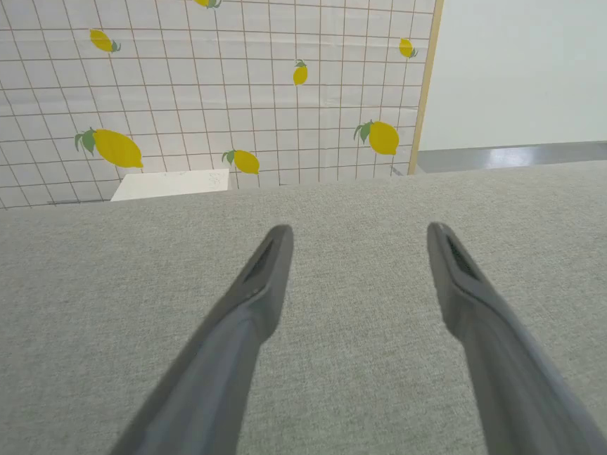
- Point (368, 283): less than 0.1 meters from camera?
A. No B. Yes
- A. No
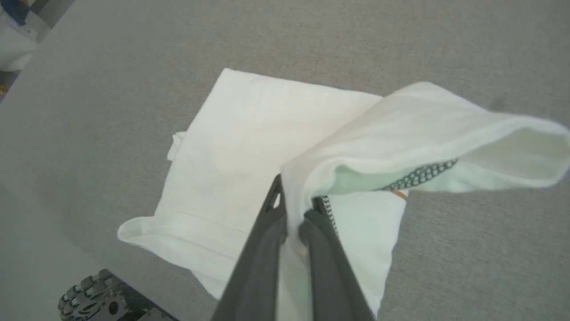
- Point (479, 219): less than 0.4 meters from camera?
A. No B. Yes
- B. Yes
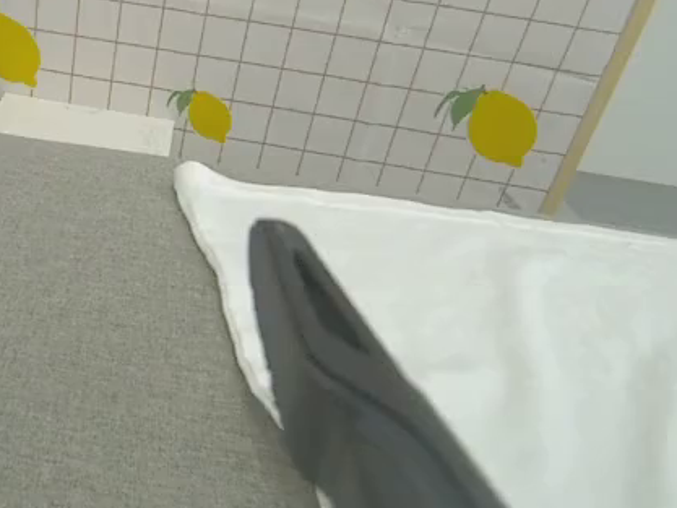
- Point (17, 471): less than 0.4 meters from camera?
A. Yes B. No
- A. Yes
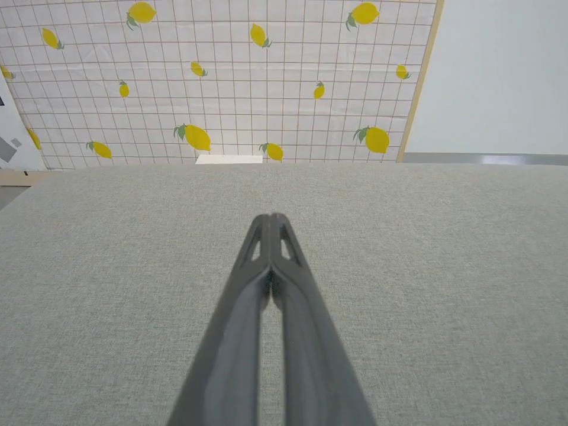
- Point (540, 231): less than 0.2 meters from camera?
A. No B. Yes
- A. No
